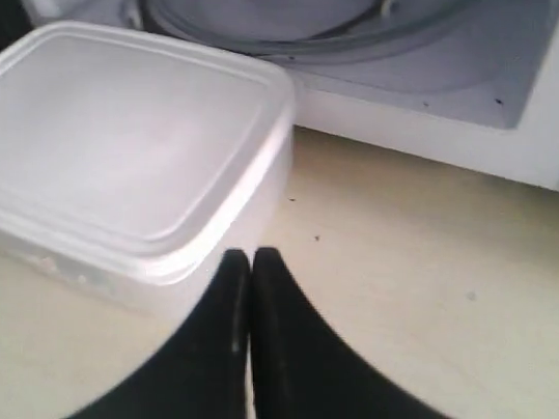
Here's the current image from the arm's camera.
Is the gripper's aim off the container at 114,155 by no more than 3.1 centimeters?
nope
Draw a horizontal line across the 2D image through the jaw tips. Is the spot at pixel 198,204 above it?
yep
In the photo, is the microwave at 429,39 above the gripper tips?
yep
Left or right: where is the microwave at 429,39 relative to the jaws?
right
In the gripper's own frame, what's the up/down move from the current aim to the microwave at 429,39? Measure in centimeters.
up: 2.8 centimeters
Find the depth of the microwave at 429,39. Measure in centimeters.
29.3 centimeters
